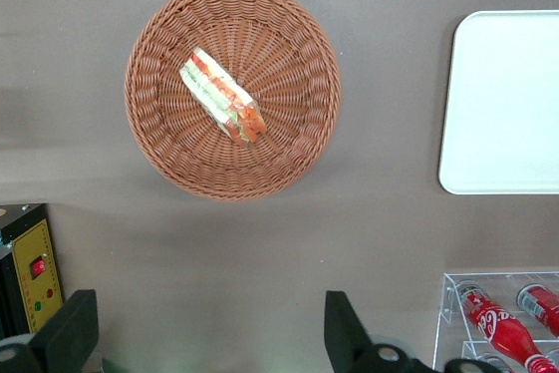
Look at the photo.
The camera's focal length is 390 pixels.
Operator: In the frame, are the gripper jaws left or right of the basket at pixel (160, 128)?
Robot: right
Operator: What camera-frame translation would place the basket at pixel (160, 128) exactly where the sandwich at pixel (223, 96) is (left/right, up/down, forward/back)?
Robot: 98 mm right; 27 mm up; 103 mm back
